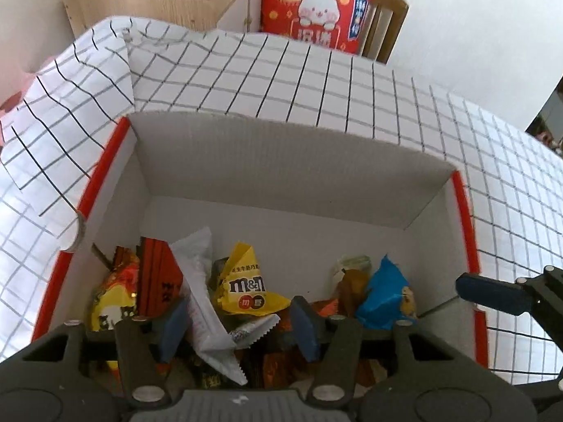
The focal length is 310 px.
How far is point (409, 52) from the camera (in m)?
0.870
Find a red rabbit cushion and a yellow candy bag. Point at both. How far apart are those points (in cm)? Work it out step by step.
Red rabbit cushion: at (314, 6), depth: about 72.6 cm
Yellow candy bag: at (241, 292), depth: about 20.1 cm
Gap across the image: about 75.3 cm
Depth gap = 72.6 - 20.1 = 52.5 cm
Total distance = sqrt(gap across the image^2 + depth gap^2) = sqrt(75.3^2 + 52.5^2) = 91.8 cm
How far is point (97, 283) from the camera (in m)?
0.206
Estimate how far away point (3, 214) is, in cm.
28.0
